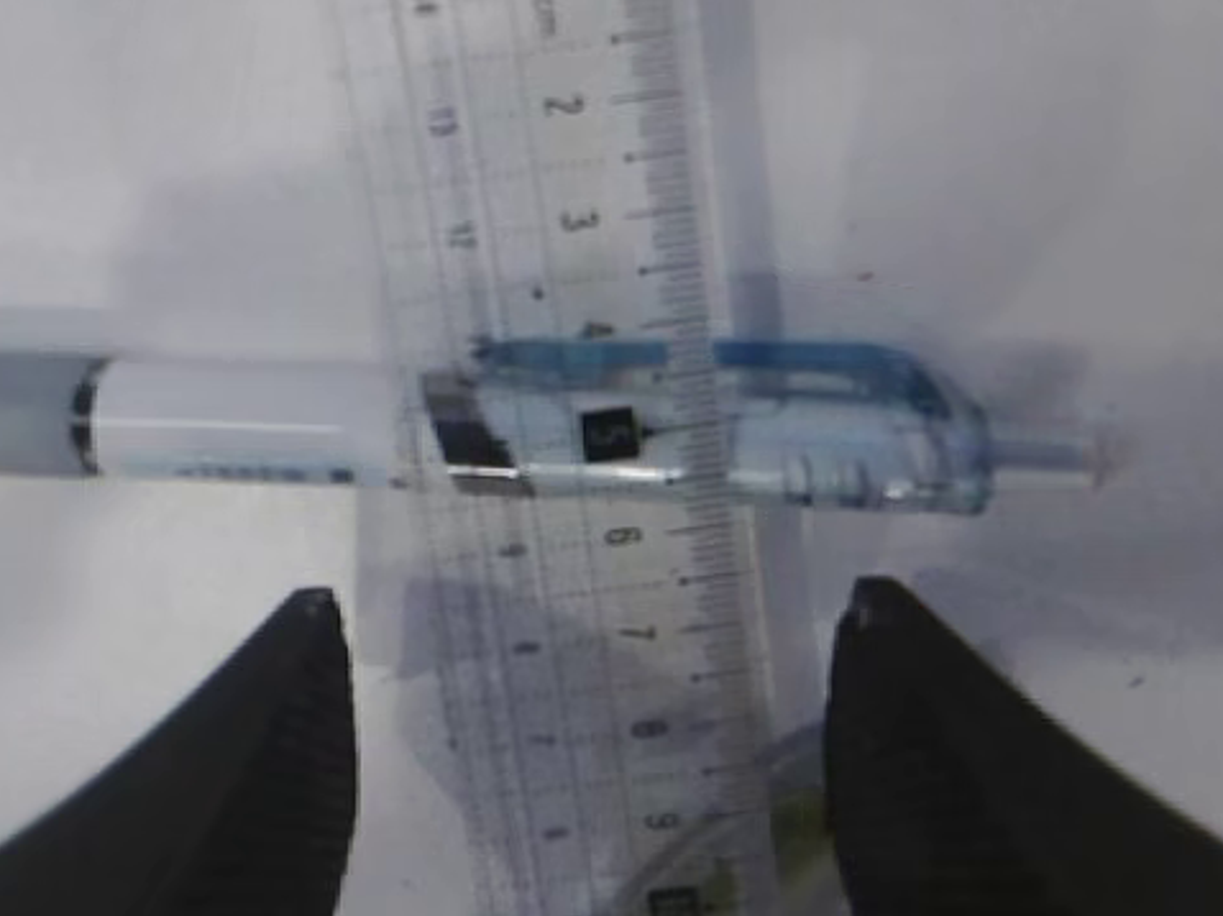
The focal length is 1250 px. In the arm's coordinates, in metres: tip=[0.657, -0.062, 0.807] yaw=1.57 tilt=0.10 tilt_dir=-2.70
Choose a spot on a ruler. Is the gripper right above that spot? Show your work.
Ruler: at (553, 379)
Going straight down, the gripper lands at: (584, 596)
Error right in the picture ≈ -0.003 m
Error up in the picture ≈ 0.023 m
Picture right, in the arm's axes = (cos(yaw), sin(yaw)) = (cos(1.57), sin(1.57)) = (0.001, 1.000)
Picture up, in the arm's axes = (-sin(yaw), cos(yaw)) = (-1.000, 0.001)
Move = error right × picture right + error up × picture up = -0.003 × (0.001, 1.000) + 0.023 × (-1.000, 0.001) = (-0.023, -0.003) m
Goal = tip + move = (0.657, -0.062) + (-0.023, -0.003) = (0.634, -0.065) m
Length of the move = √((-0.023)² + (-0.003)²) = 0.023 m
Lined up (within 0.02 m)? 0.023 ≥ 0.02, so no
